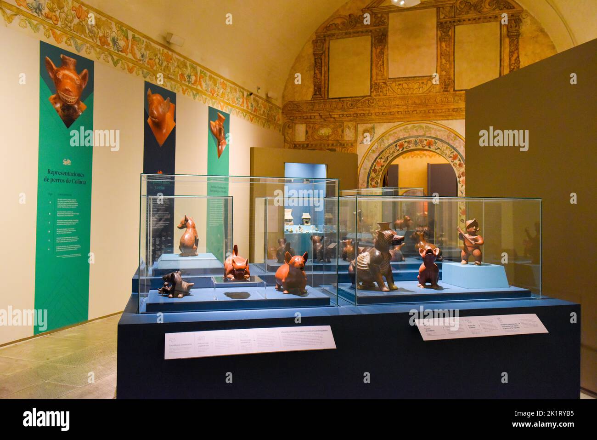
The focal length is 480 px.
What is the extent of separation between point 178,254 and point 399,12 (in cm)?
1059

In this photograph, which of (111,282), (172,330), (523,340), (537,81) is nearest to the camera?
(172,330)

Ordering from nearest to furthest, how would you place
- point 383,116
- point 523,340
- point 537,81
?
1. point 523,340
2. point 537,81
3. point 383,116

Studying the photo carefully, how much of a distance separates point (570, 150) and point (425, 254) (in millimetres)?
1813

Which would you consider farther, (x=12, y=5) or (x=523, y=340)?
(x=12, y=5)

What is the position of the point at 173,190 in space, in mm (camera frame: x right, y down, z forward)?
(-863, -206, 3297)

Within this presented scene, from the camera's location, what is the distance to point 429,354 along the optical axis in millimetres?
3174

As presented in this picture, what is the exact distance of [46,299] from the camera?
555 centimetres

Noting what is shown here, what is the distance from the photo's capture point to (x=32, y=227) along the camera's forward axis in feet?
17.5

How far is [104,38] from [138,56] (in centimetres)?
73

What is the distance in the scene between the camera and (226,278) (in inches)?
138

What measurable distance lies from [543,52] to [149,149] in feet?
29.9

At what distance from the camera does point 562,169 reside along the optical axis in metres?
4.38

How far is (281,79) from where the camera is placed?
40.8 feet

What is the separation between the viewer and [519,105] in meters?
4.95

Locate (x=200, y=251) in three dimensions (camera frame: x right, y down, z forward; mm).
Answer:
(-757, 246, 3707)

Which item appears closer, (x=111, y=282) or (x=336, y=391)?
(x=336, y=391)

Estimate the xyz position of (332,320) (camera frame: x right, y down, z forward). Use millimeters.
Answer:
(217, 636, 3037)

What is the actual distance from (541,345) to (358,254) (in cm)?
143

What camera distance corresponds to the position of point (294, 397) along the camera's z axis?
2.96 metres

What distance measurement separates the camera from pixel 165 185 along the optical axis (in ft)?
10.5

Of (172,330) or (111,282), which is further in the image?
(111,282)

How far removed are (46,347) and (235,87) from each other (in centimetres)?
678
